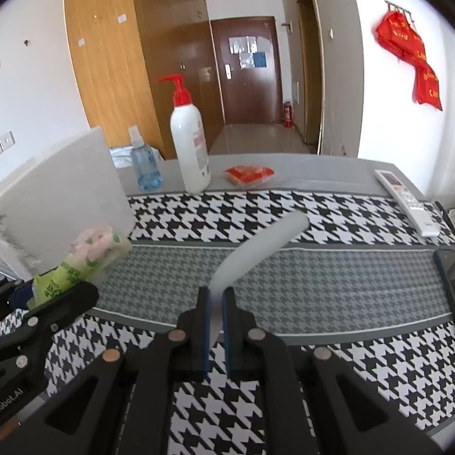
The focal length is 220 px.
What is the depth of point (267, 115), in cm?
319.9
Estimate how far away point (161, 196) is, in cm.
37.5
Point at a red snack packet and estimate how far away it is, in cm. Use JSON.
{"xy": [243, 176], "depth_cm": 35.3}
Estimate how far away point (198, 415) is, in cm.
12.7
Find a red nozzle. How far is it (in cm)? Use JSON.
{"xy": [180, 97], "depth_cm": 28.3}
